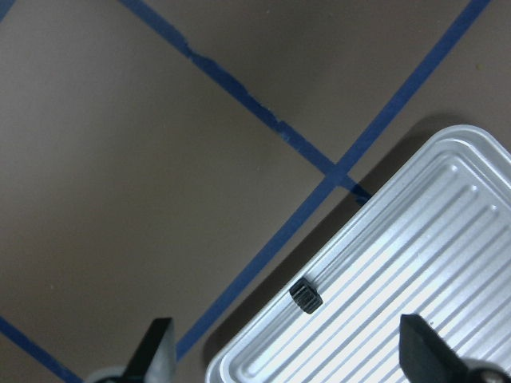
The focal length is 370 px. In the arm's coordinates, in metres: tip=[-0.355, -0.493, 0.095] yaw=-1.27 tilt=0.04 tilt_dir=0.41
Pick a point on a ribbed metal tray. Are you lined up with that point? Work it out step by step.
Ribbed metal tray: at (425, 249)
Spot straight below the gripper: (275, 264)
Error right in the image ≈ 0.104 m
Error up in the image ≈ 0.010 m
Image right, in the arm's axes = (cos(yaw), sin(yaw)) = (cos(-1.27), sin(-1.27)) = (0.296, -0.955)
Image up, in the arm's axes = (-sin(yaw), cos(yaw)) = (0.955, 0.296)
Move = error right * image right + error up * image up = 0.104 * (0.296, -0.955) + 0.010 * (0.955, 0.296) = (0.040, -0.096) m
Goal = tip + move = (-0.355, -0.493) + (0.040, -0.096) = (-0.315, -0.589) m
Distance to move = sqrt(0.040^2 + (-0.096)^2) = 0.104 m
Lined up (within 0.02 m)? 0.104 >= 0.02, so no
